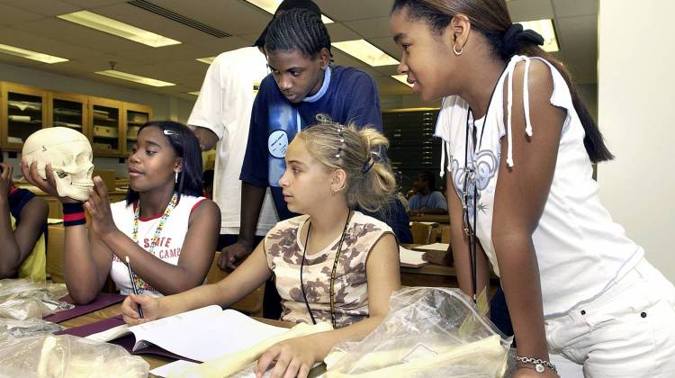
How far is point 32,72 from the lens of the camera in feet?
24.0

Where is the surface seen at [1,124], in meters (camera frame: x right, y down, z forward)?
(-4.15, -0.79, 6.62)

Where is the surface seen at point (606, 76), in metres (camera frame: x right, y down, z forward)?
(0.91, -0.38, 1.83)

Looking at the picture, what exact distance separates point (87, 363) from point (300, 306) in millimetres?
639

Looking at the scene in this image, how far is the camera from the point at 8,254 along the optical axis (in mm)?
1776

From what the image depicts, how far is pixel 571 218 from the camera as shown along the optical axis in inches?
34.6

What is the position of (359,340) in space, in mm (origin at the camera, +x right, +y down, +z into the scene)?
(39, 266, 941)

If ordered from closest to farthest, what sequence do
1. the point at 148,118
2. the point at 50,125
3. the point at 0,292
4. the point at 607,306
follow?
the point at 607,306
the point at 0,292
the point at 50,125
the point at 148,118

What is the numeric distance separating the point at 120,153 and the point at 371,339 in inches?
326

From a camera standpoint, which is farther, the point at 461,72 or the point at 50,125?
the point at 50,125

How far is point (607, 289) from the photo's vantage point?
0.89 metres

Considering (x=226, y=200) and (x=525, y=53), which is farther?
(x=226, y=200)

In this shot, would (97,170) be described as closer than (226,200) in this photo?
No

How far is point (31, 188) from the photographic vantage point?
5.75 meters

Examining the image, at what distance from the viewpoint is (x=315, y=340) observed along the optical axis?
917 millimetres

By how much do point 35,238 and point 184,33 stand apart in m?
3.85

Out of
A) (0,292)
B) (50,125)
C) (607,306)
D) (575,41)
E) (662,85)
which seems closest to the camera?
(607,306)

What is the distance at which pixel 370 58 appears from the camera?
6641 mm

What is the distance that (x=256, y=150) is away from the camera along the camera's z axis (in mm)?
1784

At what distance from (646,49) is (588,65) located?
5295mm

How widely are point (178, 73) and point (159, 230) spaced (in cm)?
601

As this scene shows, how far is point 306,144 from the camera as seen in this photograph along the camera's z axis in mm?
1456

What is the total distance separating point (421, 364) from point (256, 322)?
468 millimetres
